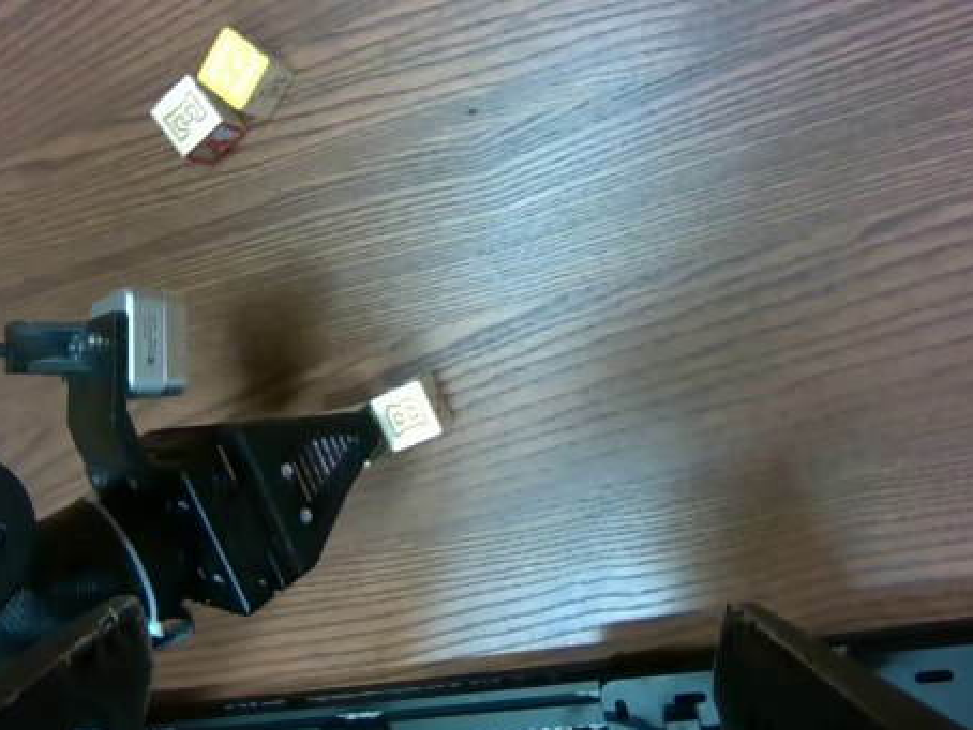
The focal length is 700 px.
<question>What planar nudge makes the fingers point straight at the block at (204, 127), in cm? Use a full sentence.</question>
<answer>Lining up the fingers on the block at (204, 127) means moving them 11.7 cm left and 4.3 cm up.</answer>
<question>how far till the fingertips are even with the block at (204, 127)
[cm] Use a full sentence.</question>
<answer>The forward offset of the block at (204, 127) from the gripper's fingertips along the gripper's pointing direction is 30.4 cm.</answer>
